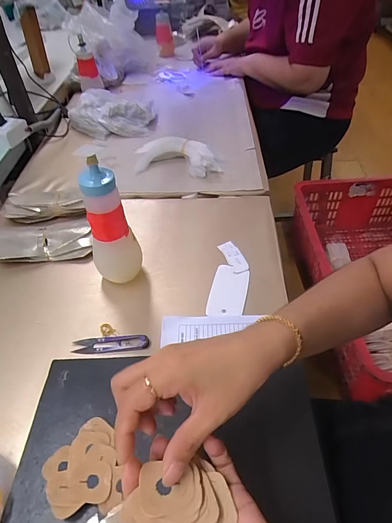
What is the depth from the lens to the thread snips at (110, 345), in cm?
46.6
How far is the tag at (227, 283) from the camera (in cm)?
54.3
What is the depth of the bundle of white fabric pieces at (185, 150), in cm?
74.8
